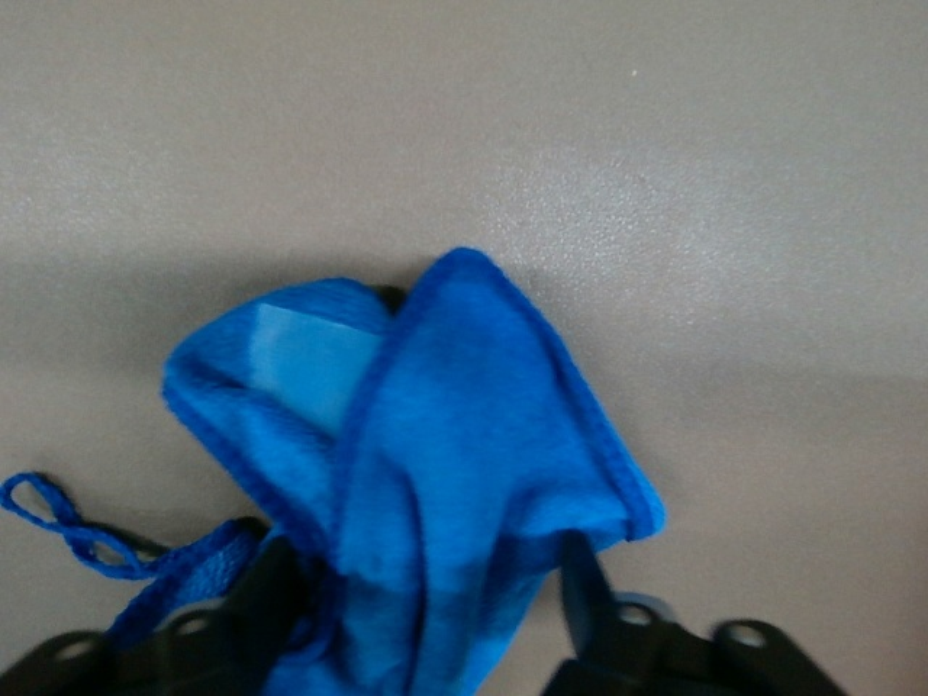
**Question:** What's the planar correction from the current tool axis to the cloth @ column 450, row 435?
**Answer:** right by 0.007 m; up by 0.045 m

**Question:** Range to the cloth @ column 450, row 435?
**Answer:** 0.125 m

